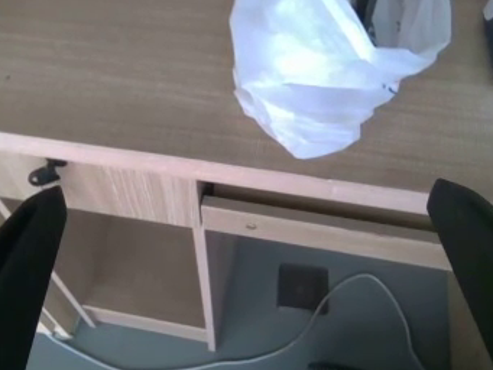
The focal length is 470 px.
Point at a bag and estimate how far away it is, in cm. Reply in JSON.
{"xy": [331, 52], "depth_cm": 32.2}
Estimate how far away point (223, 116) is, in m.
0.443
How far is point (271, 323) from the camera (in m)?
1.080
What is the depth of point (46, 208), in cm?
11.7
